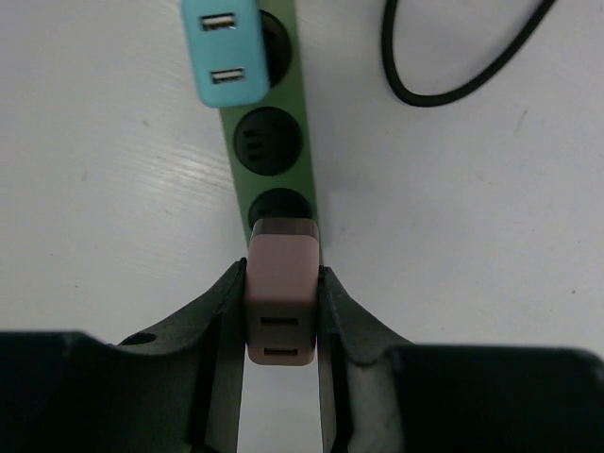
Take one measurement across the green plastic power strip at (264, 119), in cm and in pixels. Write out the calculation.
True size ≈ 4.5 cm
Edge pixels: (222, 124), (306, 115)
Apparent size = √((306 - 222)² + (124 - 115)²) = 84 px
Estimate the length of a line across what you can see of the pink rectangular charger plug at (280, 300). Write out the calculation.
True size ≈ 5.6 cm
Edge pixels: (278, 364), (284, 218)
Apparent size = √((284 - 278)² + (364 - 218)²) = 146 px
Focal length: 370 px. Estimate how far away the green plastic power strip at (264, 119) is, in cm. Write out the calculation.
Depth = focal length × true size / apparent size = 370 × 4.5 / 84 = 19.8 cm
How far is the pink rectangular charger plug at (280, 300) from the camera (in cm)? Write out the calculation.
Depth = focal length × true size / apparent size = 370 × 5.6 / 146 = 14.2 cm
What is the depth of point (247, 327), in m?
0.120
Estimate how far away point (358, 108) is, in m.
0.224
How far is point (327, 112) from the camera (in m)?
0.224
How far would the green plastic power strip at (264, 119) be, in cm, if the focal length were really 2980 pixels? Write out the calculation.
Depth = focal length × true size / apparent size = 2980 × 4.5 / 84 = 159.6 cm
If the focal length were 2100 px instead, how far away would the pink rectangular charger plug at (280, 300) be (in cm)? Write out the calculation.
Depth = focal length × true size / apparent size = 2100 × 5.6 / 146 = 80.5 cm
